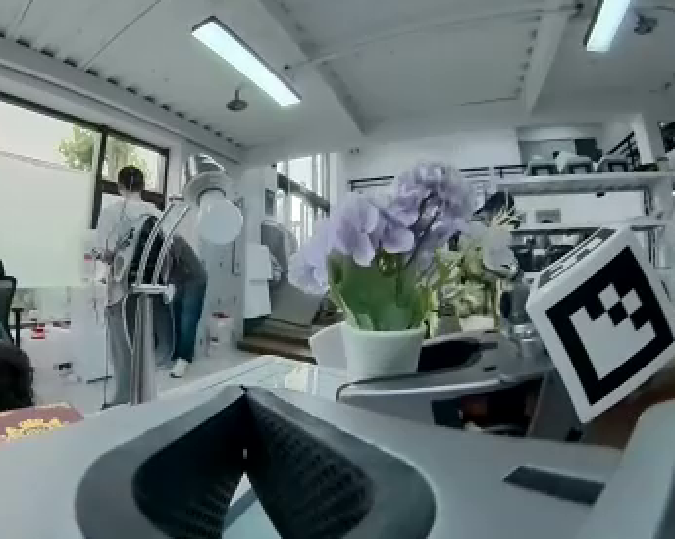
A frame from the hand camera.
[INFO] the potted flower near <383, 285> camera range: 19 cm
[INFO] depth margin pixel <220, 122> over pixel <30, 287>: 148 cm
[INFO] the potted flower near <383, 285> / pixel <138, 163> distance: 362 cm
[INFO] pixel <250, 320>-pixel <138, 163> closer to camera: Pixel <138, 163>
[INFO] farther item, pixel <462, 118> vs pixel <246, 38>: Pixel <462, 118>
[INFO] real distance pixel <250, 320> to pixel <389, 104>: 321 cm
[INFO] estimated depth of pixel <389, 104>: 311 cm
